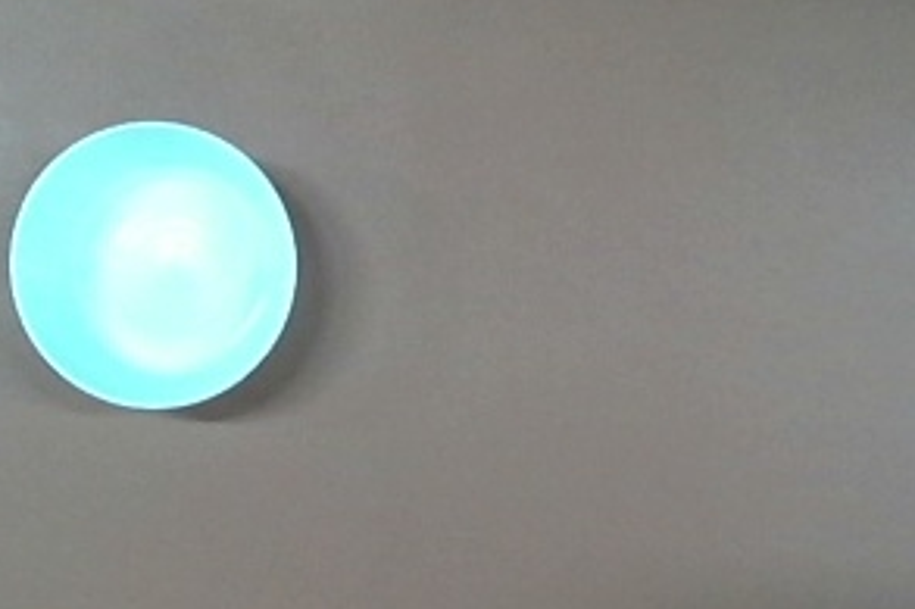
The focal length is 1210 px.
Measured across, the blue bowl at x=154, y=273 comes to 123 millimeters.
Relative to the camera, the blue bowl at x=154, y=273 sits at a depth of 542 millimeters.
